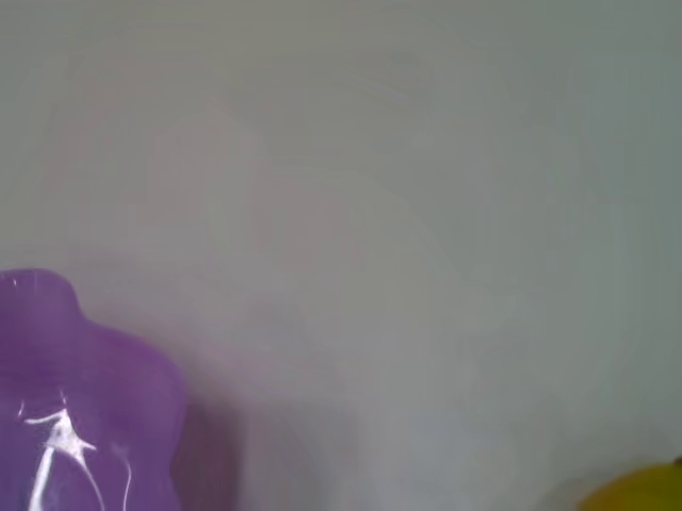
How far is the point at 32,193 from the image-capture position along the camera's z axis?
36.9 centimetres

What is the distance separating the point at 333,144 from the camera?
0.340 meters

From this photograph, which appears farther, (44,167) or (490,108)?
(44,167)

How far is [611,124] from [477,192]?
0.072 meters

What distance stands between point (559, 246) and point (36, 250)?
0.884 feet

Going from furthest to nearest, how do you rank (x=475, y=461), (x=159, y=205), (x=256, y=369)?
1. (x=159, y=205)
2. (x=256, y=369)
3. (x=475, y=461)

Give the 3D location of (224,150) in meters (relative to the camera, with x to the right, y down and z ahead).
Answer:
(-0.068, -0.058, 0.353)

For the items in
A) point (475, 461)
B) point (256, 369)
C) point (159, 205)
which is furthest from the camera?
point (159, 205)

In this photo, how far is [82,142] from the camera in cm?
37.7

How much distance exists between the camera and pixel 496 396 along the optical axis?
0.268m

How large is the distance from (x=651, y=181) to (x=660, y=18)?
9.8cm

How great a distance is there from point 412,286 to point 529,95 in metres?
0.119

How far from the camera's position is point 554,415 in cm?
26.0

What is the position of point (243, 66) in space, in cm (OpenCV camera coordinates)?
(-6.1, -11.1, 37.6)

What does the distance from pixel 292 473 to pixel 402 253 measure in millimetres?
109

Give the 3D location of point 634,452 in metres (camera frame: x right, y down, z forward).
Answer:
(0.109, 0.075, 0.248)

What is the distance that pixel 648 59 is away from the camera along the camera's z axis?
0.324 metres

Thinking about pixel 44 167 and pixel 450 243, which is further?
pixel 44 167

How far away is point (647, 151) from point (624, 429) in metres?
0.131

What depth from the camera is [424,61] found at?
352 millimetres

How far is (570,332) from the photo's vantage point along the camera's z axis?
0.896 ft

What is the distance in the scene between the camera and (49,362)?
0.271 metres

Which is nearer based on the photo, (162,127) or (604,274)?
(604,274)
